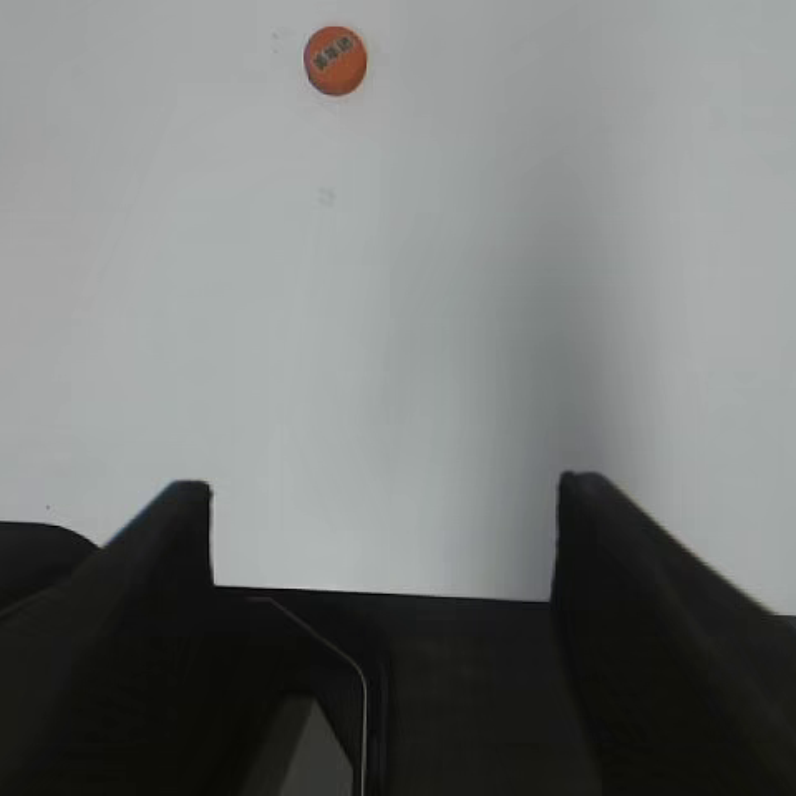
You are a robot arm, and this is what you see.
- the small round orange screw cap located at (335, 57) vertical offset from gripper line, end-effector frame (centimetres; count down as positive): -4.8
- forward reach from fingertips to the small round orange screw cap located at (335, 57) (centimetres): 29.6
- sideways alignment to the small round orange screw cap located at (335, 57) (centimetres; positive means right): -1.7
